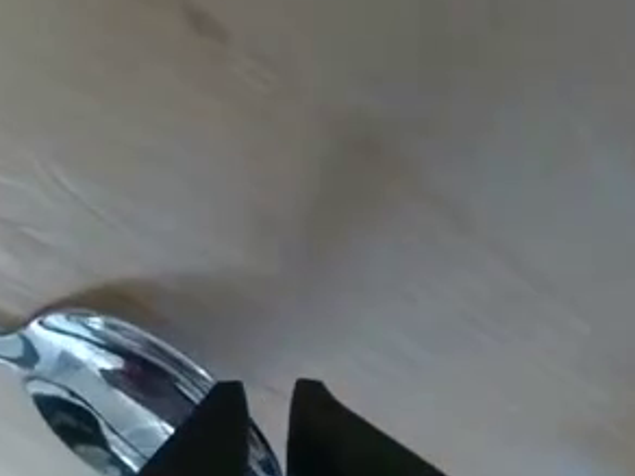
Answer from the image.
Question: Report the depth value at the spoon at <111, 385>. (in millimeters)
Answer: Depth: 125mm.

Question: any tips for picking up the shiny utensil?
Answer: Grip it by the handle; the bowl is slippery.

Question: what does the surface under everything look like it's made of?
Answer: Light-coloured wood, seemingly

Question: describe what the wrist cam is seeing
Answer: A shiny silver spoon lies on a pale wood-look surface at the lower left, with the dark gripper fingertips partly in front of it.

